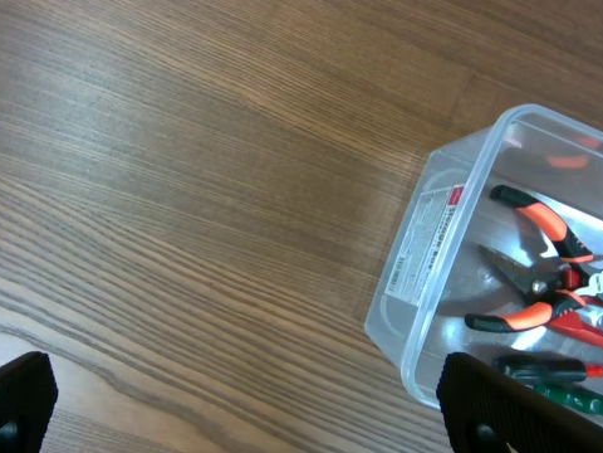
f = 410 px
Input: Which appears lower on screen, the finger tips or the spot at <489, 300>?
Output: the finger tips
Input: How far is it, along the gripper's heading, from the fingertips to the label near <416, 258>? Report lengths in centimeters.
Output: 16.1 centimeters
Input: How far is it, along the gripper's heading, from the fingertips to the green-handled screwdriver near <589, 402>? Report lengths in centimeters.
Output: 16.9 centimeters
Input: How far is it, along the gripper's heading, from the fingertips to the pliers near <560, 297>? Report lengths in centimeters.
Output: 19.1 centimeters
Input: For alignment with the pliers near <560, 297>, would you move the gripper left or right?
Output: right
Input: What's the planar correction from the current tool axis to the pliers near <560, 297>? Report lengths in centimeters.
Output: right 24.4 centimeters, down 11.6 centimeters
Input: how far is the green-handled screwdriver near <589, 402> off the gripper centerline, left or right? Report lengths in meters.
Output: right 0.283 meters
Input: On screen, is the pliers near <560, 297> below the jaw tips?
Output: no
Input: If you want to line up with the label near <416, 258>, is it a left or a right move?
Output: right
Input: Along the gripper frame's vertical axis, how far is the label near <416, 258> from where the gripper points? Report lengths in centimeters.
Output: down 6.4 centimeters
